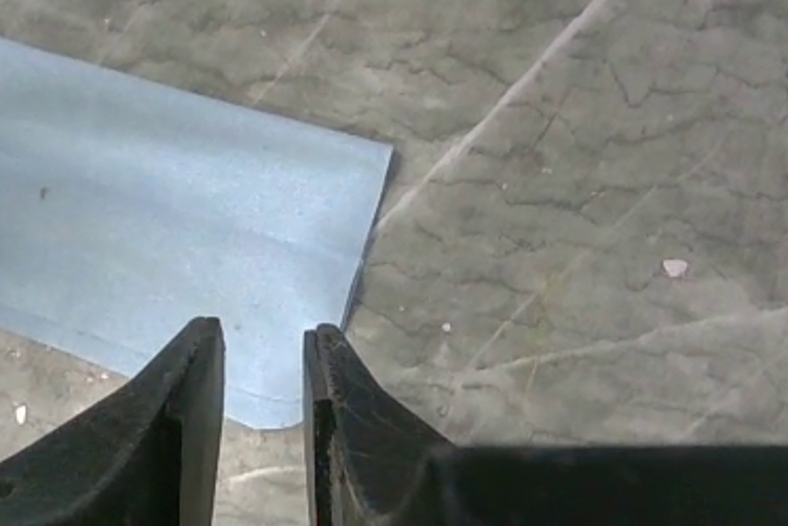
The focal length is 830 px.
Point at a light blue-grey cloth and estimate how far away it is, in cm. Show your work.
Pixel: (79, 205)
Endpoints: (44, 340), (121, 75)
Size in pixels = sqrt((121 - 44)**2 + (340 - 75)**2) = 276 px
Actual size ~ 6.6 cm
Distance = focal length * actual size / size in pixels = 830 * 6.6 / 276 = 19.8 cm
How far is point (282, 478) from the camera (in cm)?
19.1
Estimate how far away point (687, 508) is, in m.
0.04
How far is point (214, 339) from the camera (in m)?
0.14
